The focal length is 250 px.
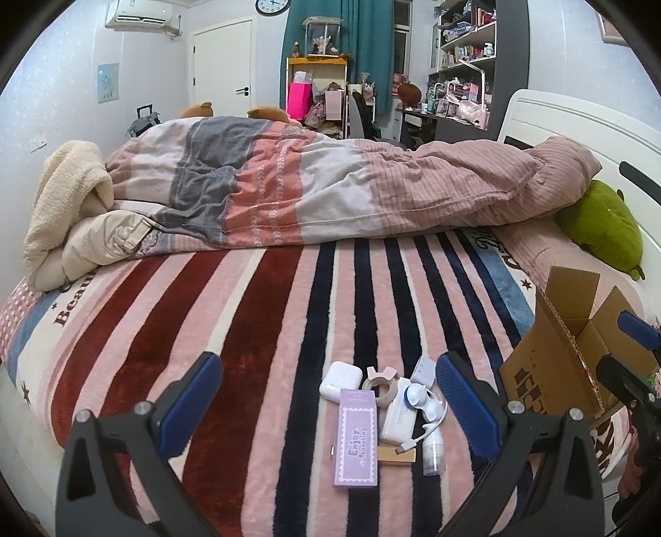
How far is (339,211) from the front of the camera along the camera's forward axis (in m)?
0.495

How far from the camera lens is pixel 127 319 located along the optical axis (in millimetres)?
322

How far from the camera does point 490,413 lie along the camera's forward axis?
0.062 metres

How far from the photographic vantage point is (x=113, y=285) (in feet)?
1.227

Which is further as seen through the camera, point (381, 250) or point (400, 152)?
point (400, 152)

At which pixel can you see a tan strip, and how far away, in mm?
(397, 455), 210 mm

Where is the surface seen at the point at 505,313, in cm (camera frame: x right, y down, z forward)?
(32.5, 6.2, 38.3)

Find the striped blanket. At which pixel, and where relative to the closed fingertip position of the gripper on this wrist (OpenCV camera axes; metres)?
(256,331), offset (-0.101, 0.037, 0.210)

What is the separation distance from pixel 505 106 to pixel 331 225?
1.412 metres

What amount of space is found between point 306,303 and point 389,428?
223 millimetres

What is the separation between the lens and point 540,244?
45.9cm

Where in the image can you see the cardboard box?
[550, 372]

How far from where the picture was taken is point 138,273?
16.08 inches

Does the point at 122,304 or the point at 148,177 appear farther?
the point at 148,177

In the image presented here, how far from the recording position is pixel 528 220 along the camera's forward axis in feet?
1.709

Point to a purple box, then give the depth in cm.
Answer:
[357, 442], 19.6 cm

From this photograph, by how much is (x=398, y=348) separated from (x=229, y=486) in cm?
27.5

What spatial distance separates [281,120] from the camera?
2.162 ft

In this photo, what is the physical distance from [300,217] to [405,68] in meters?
2.796

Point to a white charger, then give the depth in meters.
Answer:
(400, 417), 0.241 meters

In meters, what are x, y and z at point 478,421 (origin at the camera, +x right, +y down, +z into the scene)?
(0.052, 0.049, 0.067)

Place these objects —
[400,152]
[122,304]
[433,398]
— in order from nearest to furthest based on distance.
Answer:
[433,398] → [122,304] → [400,152]

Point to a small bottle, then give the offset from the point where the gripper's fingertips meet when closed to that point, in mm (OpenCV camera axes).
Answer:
(433,452), offset (109, 146, 73)
